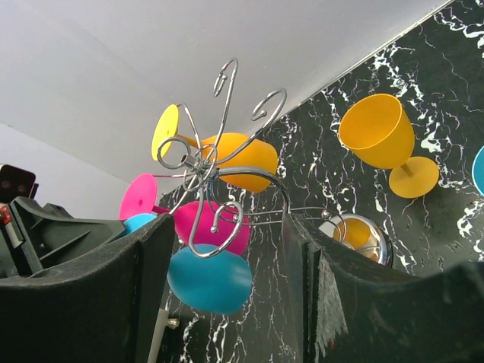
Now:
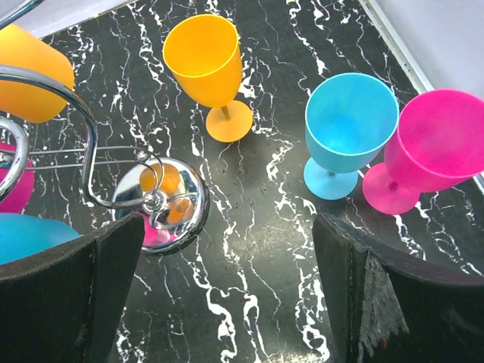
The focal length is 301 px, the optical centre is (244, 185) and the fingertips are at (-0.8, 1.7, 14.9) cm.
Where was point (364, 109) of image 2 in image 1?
out of view
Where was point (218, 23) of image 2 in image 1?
[383, 100]
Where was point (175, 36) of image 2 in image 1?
[347, 118]
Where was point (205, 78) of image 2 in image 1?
[375, 147]
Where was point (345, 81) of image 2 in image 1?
out of view
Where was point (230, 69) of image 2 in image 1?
[398, 135]
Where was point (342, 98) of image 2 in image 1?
out of view
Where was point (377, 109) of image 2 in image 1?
out of view
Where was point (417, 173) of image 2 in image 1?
out of view
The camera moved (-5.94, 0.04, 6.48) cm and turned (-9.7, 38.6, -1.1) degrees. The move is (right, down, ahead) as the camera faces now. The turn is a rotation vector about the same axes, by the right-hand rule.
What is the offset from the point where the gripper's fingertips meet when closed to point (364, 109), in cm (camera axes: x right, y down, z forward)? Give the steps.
Match in image 1: out of view, so can't triangulate
Estimated depth ≈ 30.7 cm
Right of the camera ≈ 12.4 cm
Down from the camera ≈ -7.9 cm
From the fingertips = (right, down, depth) - fingertips = (12.4, -7.9, 30.7) - (-0.8, 1.7, 14.9) = (13.2, -9.6, 15.8) cm
Between the fingers? no
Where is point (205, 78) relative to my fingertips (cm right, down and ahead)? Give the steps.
Match in image 1: (375, 147)
Lens distortion: small
Without the rotation = (375, 147) rotated by (9.7, -38.6, 1.1) degrees = (164, 96)
Parallax in x = 164 - 205 = -41 px
Pixels from centre = 164 - 244 = -80 px
Depth = (focal length × move right - pixels from centre × move ahead) / parallax = (301 × (-5.94) - (-80) × 6.48) / (-41) = (-1787.94 - (-518.4)) / (-41) = -1269.54 / (-41) = 31.0 cm
Right of the camera = (x - centre x) × depth / focal length = (205 - 244) × 31.0 / 301 = -4.0 cm
Down from the camera = (y - centre y) × depth / focal length = (78 - 185) × 31.0 / 301 = -11.0 cm
From the fingertips = (right, down, depth) - fingertips = (-4.0, -11.0, 31.0) - (-0.8, 1.7, 14.9) = (-3.2, -12.7, 16.1) cm
Between the fingers? no
